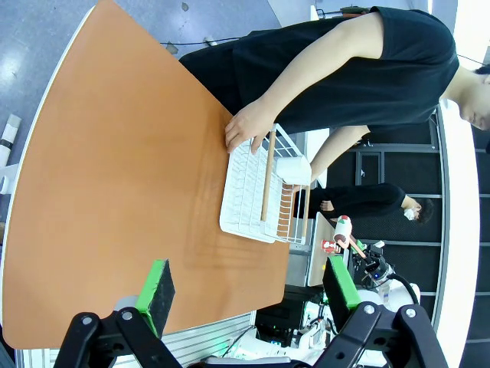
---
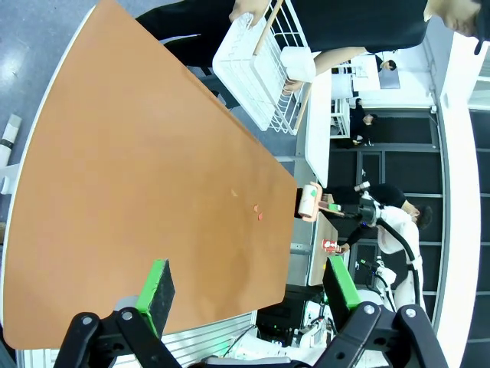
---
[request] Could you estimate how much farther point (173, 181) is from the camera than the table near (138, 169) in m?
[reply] 0.09 meters
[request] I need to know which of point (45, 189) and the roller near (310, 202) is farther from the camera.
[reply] The roller near (310, 202)
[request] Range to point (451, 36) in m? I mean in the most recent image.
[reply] 2.45 meters
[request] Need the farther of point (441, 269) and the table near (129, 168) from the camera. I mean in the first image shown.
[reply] Point (441, 269)
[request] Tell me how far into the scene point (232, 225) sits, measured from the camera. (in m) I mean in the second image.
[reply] 0.80 meters
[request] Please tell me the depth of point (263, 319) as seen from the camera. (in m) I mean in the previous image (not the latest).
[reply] 1.99 meters
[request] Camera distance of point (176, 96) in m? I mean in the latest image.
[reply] 0.56 meters
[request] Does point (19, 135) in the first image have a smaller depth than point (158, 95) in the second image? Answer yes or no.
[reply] No
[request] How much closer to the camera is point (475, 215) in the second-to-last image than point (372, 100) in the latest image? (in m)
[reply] 1.19 meters
